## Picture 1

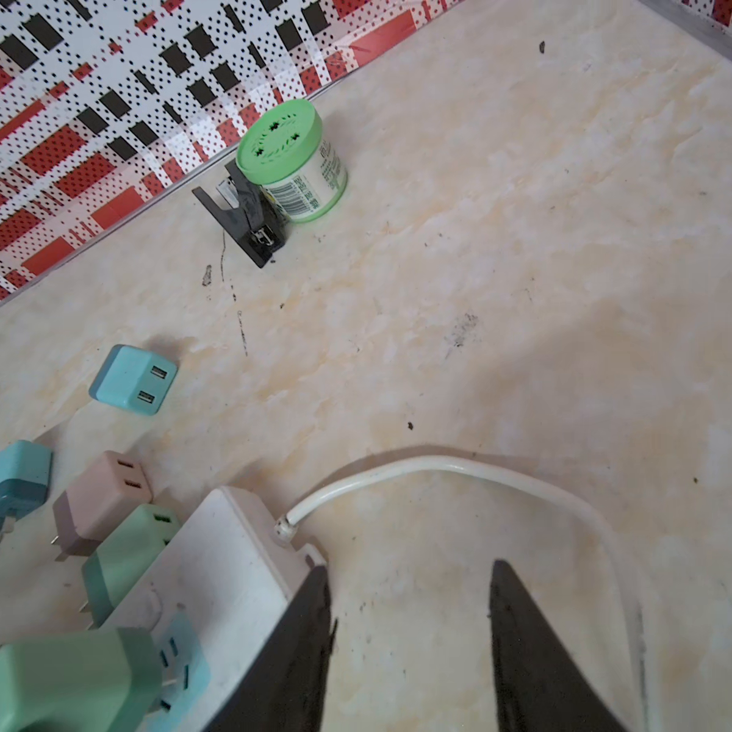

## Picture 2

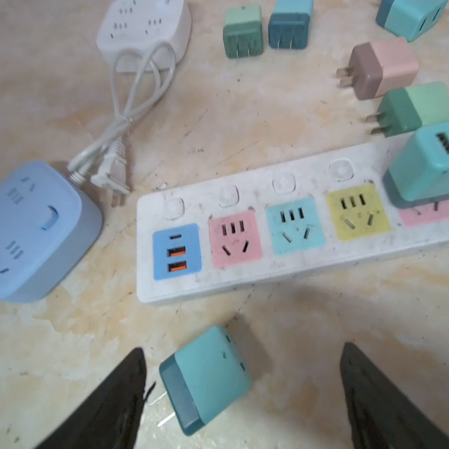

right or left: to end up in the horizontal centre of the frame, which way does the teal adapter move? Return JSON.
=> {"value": "left"}
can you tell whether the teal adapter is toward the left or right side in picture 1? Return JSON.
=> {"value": "left"}
